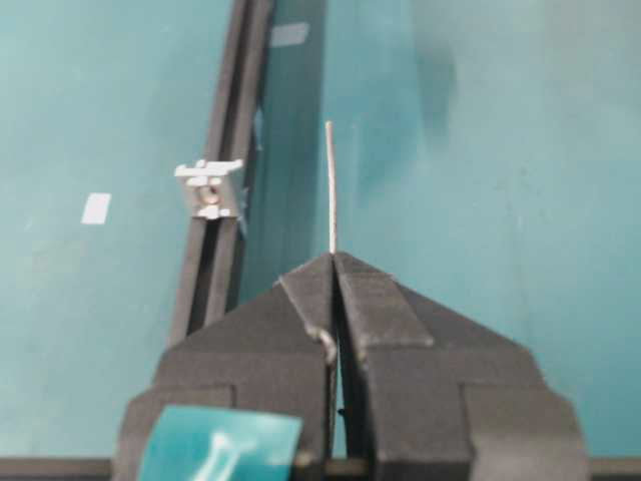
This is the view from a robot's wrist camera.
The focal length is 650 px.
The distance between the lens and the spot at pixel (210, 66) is 361mm.
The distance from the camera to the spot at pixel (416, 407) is 74mm.
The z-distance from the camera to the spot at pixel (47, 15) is 393mm.
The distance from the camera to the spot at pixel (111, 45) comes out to 374mm.
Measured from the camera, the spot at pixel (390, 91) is 345mm away.
